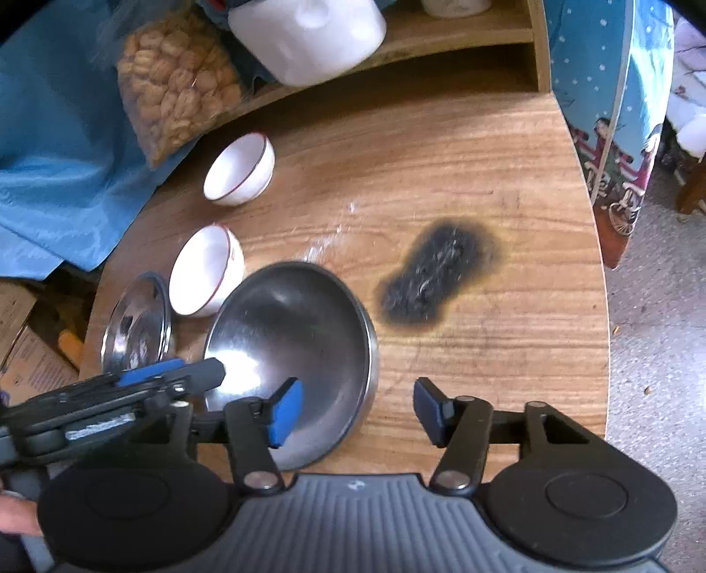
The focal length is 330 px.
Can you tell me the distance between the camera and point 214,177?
12.43 inches

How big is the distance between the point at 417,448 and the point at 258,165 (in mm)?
269

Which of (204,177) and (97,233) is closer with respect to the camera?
(204,177)

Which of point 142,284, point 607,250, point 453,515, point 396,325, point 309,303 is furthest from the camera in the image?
point 607,250

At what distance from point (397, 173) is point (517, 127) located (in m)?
0.11

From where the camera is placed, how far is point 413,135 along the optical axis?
253 mm

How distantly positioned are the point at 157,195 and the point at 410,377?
502mm

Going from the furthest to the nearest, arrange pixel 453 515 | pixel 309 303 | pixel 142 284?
pixel 142 284, pixel 309 303, pixel 453 515

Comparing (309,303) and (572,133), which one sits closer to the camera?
(309,303)

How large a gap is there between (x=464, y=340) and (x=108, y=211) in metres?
0.62

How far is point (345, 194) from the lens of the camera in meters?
0.26

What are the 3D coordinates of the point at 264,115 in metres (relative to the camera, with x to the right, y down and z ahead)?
(-0.127, -0.260, 0.376)

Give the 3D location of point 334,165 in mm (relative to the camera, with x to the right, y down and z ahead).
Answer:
(-22, -130, 282)

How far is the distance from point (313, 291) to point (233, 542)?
0.480 feet

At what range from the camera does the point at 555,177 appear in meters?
0.19

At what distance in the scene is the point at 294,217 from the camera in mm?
282

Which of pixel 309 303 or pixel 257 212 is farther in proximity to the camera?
pixel 257 212

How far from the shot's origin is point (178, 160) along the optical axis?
0.34 metres

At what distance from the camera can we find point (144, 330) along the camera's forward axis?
12.92 inches

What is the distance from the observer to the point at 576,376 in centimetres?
15.1

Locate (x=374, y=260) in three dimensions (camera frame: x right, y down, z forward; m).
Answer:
(0.012, -0.032, 0.231)

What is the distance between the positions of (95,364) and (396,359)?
0.50 metres

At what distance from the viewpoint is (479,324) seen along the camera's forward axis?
186mm
